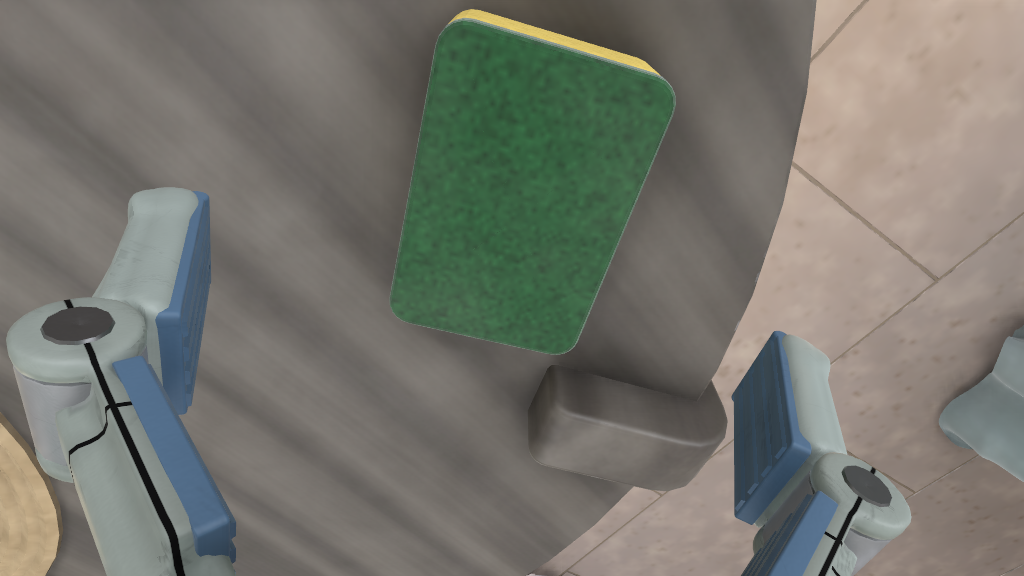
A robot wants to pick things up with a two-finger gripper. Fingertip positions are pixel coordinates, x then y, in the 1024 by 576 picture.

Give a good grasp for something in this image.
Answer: [[385, 151], [640, 217]]

